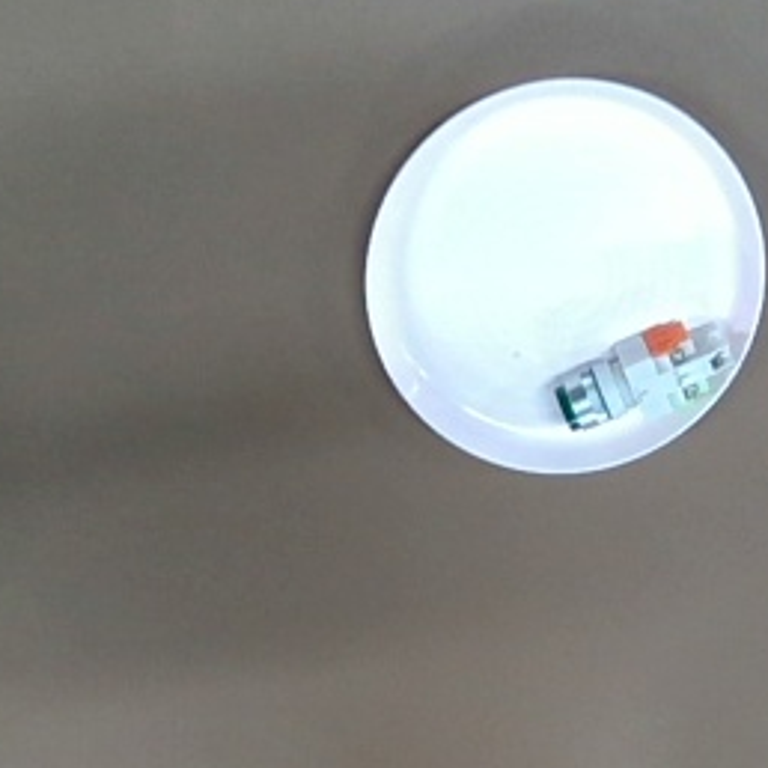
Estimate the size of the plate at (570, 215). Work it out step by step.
Actual size ~ 18.5 cm
Edge pixels: (367, 275), (763, 275)
Size in the image = 763 - 367 = 396 px
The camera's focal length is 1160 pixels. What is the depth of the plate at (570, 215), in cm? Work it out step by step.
Depth = focal length * actual size / size in the image = 1160 * 18.5 / 396 = 54.2 cm
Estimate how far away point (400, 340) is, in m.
0.549
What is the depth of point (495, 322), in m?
0.552
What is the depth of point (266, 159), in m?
0.522
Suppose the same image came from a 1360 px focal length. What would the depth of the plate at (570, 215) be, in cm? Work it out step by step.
Depth = focal length * actual size / size in the image = 1360 * 18.5 / 396 = 63.5 cm
